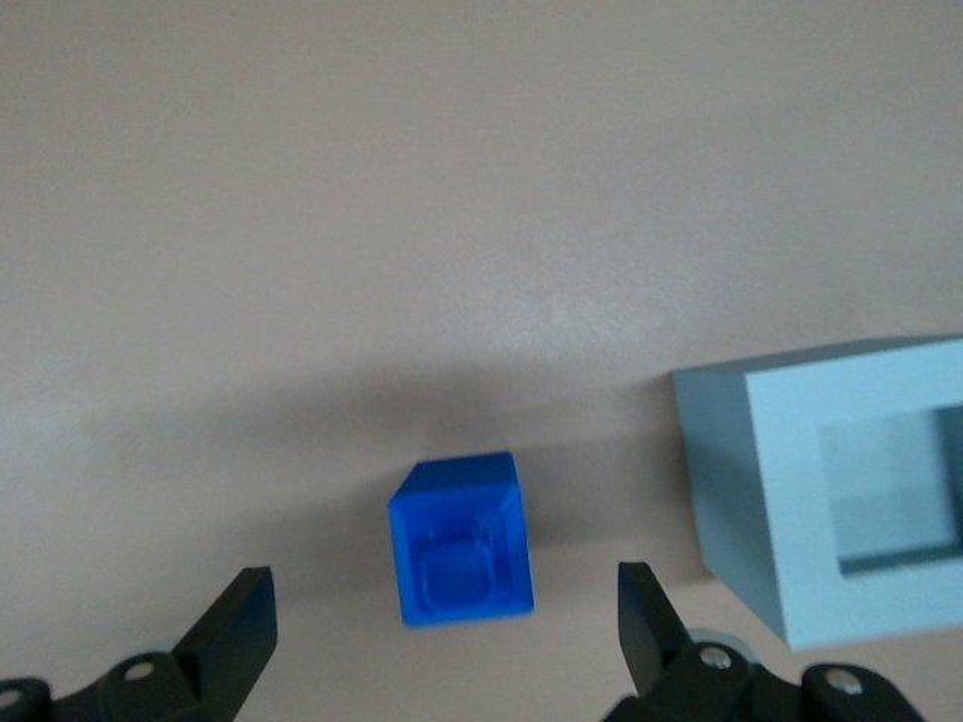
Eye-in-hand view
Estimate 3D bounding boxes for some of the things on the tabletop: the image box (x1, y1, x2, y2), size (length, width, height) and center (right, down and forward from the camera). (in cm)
blue cube: [388, 453, 534, 626], [4.8, 4.4, 7.5], [-0.6, 6.4, 22.8] cm

